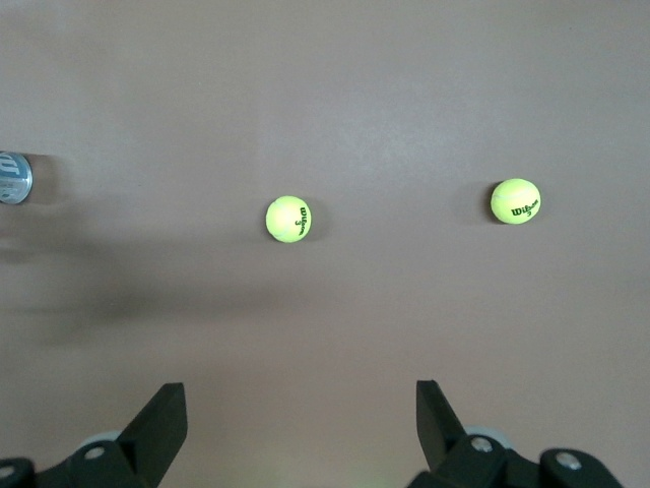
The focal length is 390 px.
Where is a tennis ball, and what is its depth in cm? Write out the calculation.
Location: (287, 214)
Edge pixels: (288, 196), (288, 242)
Apparent span = 242 − 196 = 46 px
True span ≈ 6.6 cm
Depth = focal length × true span ÷ apparent span = 390 × 6.6 ÷ 46 = 56.0 cm
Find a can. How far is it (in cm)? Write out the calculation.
Location: (14, 167)
Edge pixels: (16, 153), (16, 203)
Apparent span = 203 − 153 = 50 px
True span ≈ 7.5 cm
Depth = focal length × true span ÷ apparent span = 390 × 7.5 ÷ 50 = 58.5 cm
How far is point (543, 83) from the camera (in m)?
0.593
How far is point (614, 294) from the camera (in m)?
0.646
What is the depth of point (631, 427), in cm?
68.4
